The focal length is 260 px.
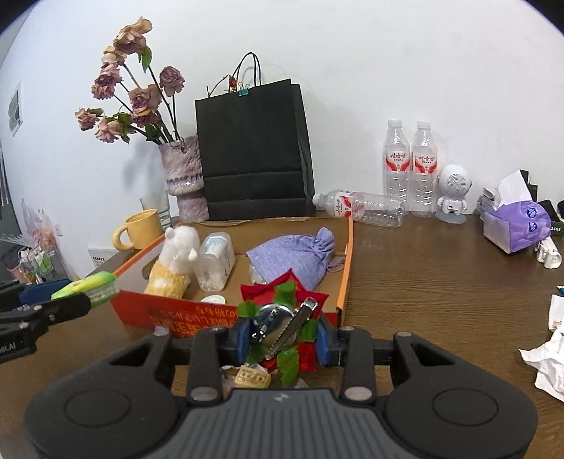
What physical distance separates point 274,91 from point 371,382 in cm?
55.6

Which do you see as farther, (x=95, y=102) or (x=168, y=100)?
(x=95, y=102)

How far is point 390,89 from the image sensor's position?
48.3 centimetres

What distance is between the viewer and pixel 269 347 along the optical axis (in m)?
0.125

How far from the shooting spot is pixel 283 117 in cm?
49.1

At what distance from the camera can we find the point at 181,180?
0.630m

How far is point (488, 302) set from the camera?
10.93 inches

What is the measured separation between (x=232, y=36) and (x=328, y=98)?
0.321 m

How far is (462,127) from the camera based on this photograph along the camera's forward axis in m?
0.462

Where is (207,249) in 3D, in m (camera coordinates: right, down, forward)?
(-0.114, -0.008, 0.382)

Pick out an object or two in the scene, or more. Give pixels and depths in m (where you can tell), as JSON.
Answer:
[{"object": "purple drawstring pouch", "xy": [293, 258], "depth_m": 0.354}, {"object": "metal clasp", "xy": [282, 318], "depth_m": 0.124}, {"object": "clear plastic jar", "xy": [215, 261]}, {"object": "purple tissue box", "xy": [515, 226]}, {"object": "black paper bag", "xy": [254, 155], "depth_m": 0.553}, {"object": "white plush alpaca", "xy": [176, 261], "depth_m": 0.336}]

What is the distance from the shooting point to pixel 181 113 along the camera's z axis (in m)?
0.662

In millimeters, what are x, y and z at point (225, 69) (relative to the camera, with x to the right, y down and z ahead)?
(-153, -496, 564)

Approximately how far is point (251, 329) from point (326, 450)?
87 millimetres

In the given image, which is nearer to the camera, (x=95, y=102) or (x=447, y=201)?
(x=447, y=201)

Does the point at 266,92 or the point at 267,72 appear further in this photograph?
the point at 267,72

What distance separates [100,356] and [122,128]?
55.9 centimetres

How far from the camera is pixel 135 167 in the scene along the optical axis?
811mm
